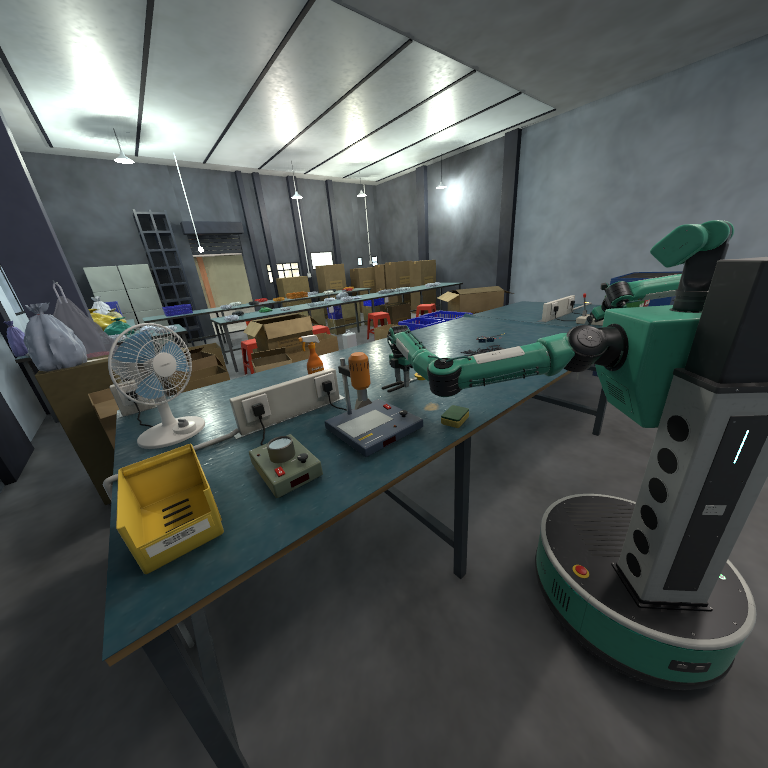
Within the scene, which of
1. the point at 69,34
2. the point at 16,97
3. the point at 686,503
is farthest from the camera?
the point at 16,97

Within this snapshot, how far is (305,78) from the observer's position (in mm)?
3314

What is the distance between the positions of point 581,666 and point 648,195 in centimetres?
574.2

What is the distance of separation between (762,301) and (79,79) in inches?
210.39

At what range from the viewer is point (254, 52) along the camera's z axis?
2857 mm

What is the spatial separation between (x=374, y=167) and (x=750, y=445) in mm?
7774

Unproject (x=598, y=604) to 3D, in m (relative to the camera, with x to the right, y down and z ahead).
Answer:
(0.651, 0.670, 0.920)

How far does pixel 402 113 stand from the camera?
14.057ft

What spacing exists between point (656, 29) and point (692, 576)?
4.957 metres

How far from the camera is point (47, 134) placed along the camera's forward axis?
405.3cm

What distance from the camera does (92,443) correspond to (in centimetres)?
178.5

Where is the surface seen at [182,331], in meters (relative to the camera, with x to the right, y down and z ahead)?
(-2.388, -0.622, 3.590)

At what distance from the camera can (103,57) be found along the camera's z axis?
2.761 metres

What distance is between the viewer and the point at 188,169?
5.723 m

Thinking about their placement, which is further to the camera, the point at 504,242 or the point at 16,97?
the point at 504,242

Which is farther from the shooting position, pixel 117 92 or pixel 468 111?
pixel 468 111

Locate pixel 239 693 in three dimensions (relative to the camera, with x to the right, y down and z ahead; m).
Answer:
(-0.477, 1.022, 1.001)

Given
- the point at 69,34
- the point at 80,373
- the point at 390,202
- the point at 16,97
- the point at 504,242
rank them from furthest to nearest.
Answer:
the point at 390,202 → the point at 504,242 → the point at 16,97 → the point at 69,34 → the point at 80,373

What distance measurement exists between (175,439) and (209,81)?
421.8 centimetres

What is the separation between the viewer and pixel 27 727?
0.963 meters

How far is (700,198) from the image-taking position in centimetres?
390.8

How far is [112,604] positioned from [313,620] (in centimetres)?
87.3

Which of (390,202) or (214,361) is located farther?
(390,202)
